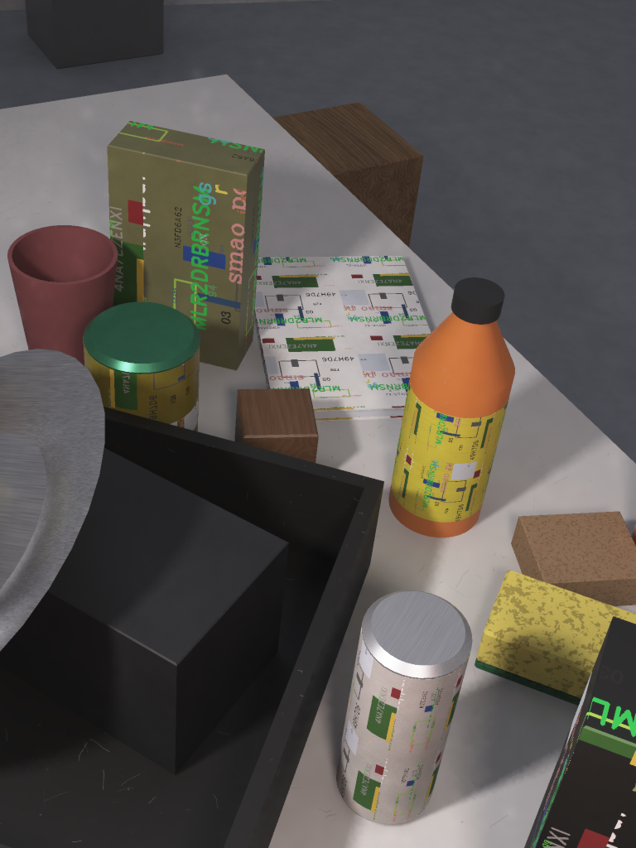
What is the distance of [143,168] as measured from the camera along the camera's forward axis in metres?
0.821

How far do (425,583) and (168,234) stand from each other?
0.308 meters

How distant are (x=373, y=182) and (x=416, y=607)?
1.576 meters

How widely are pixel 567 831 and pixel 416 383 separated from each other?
12.72 inches

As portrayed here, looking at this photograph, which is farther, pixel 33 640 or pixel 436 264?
pixel 436 264

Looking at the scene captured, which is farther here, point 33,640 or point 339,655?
point 339,655

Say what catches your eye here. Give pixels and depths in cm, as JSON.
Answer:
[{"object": "sponge", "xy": [545, 636], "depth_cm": 69.6}, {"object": "can", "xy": [401, 704], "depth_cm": 56.1}]

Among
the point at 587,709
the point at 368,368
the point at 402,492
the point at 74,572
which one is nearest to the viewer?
the point at 587,709

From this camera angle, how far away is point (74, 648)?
24.54 inches

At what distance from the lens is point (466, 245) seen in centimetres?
240.0

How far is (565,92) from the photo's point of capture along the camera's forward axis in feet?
9.813

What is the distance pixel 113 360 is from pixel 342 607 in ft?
0.689

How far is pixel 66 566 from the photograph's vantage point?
0.619 meters

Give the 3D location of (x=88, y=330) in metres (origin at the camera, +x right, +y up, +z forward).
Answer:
(-0.146, 0.059, 0.756)

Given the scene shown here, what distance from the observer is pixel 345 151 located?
206.6cm

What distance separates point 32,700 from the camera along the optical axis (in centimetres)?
66.9

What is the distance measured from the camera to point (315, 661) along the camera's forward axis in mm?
617

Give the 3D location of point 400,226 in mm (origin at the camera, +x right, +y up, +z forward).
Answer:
(150, 359, 2162)
